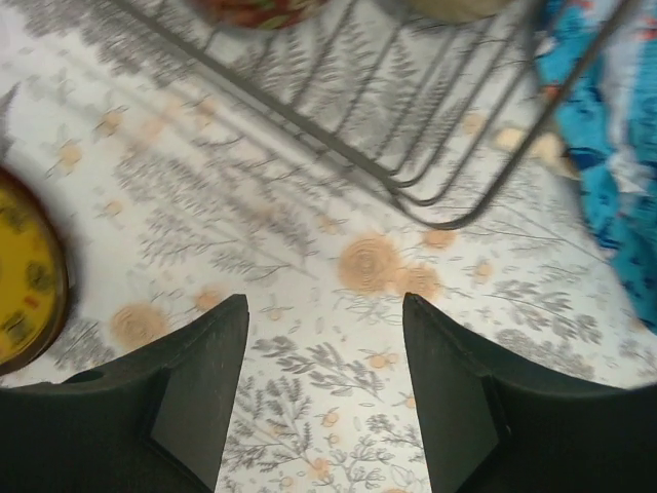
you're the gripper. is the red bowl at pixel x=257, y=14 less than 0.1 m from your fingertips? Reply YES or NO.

NO

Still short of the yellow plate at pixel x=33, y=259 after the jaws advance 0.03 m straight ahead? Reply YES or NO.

YES

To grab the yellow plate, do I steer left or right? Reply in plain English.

Left!

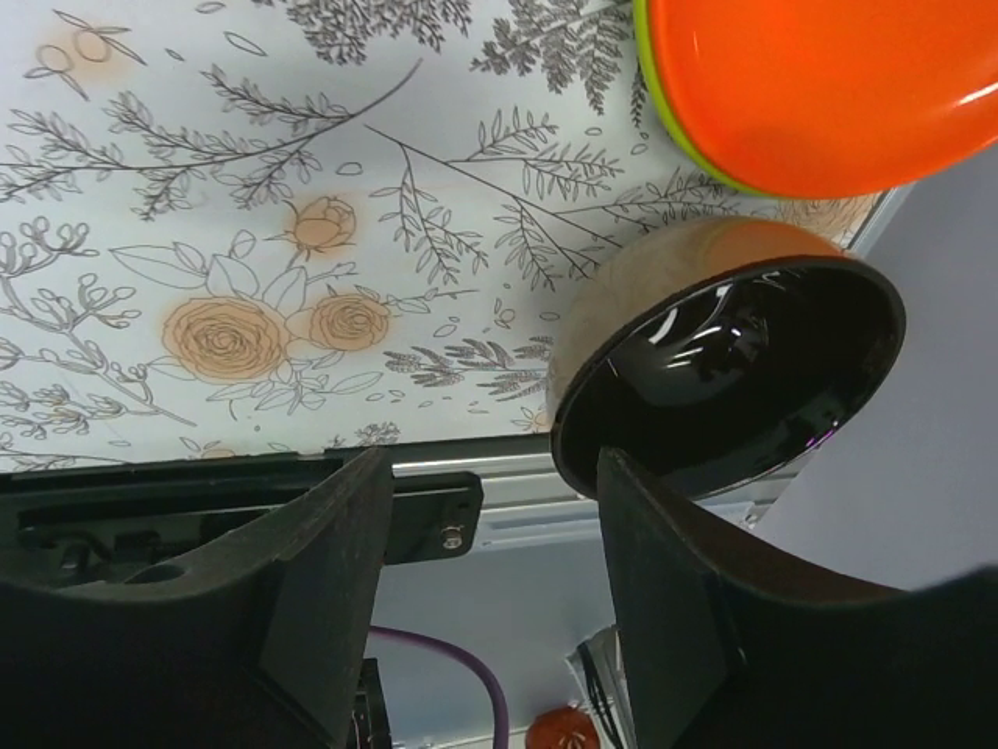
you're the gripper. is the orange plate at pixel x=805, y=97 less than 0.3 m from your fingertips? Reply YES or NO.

YES

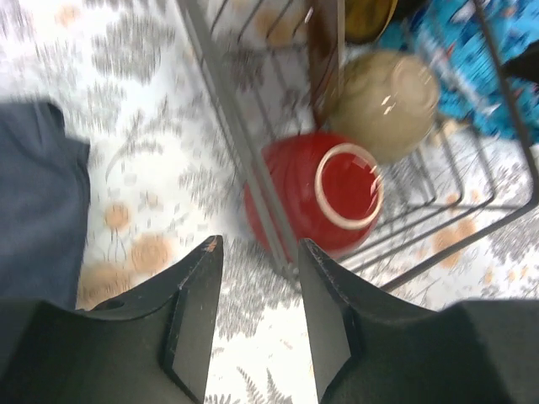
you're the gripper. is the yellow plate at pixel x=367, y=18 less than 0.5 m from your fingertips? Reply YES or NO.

YES

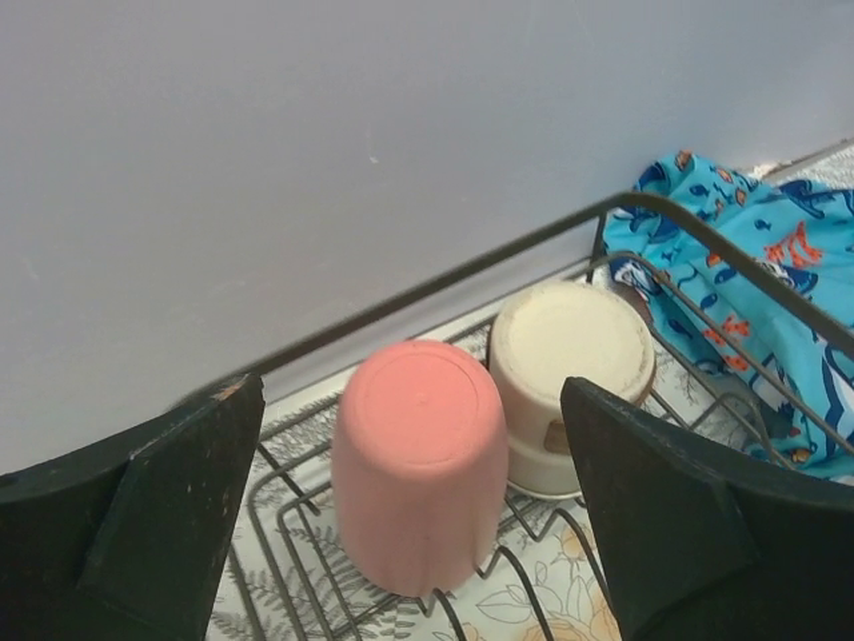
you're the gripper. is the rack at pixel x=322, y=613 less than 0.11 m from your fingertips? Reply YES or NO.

NO

